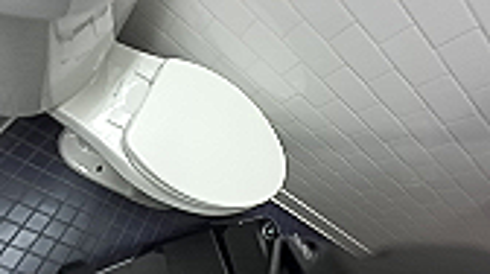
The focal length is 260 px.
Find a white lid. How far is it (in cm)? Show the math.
Location: (202, 144)
Edge pixels: (145, 104), (282, 182)
Span in the image = √((282 − 145)² + (182 − 104)²) = 158 px
Real span ≈ 41.4 cm
Distance from the camera = focal length × real span / span in the image = 260 × 41.4 / 158 = 68.1 cm
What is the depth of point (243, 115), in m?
0.747
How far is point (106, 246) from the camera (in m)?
0.835
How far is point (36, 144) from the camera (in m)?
0.814
